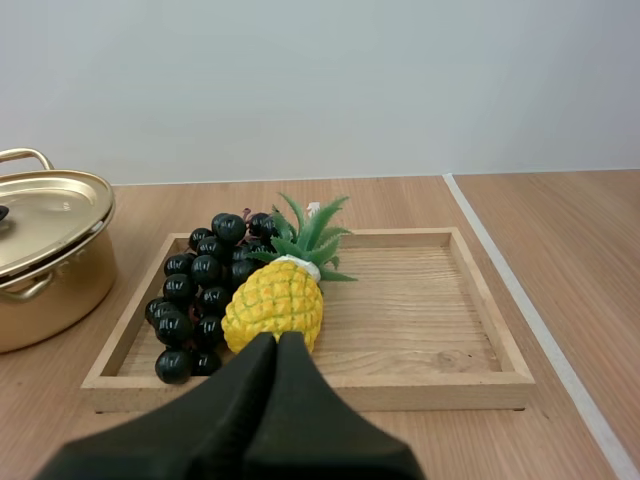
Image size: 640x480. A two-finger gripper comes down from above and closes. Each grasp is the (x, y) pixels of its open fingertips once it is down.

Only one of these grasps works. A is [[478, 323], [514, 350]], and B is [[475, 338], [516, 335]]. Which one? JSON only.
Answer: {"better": "B", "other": "finger_hits_object"}

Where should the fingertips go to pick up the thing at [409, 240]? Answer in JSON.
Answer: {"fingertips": [[458, 300], [500, 299]]}

